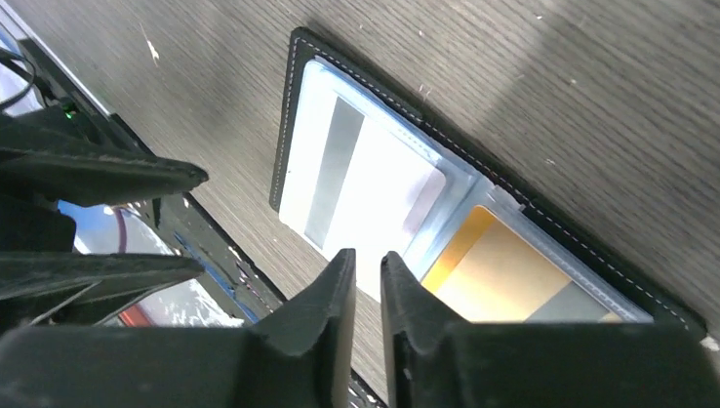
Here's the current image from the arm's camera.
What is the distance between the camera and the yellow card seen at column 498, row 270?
134 millimeters
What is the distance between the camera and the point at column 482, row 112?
124 millimeters
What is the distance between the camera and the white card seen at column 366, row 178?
158 millimeters
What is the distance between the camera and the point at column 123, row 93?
304 millimeters
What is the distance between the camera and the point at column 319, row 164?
172 millimeters
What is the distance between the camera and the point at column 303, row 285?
260 millimeters
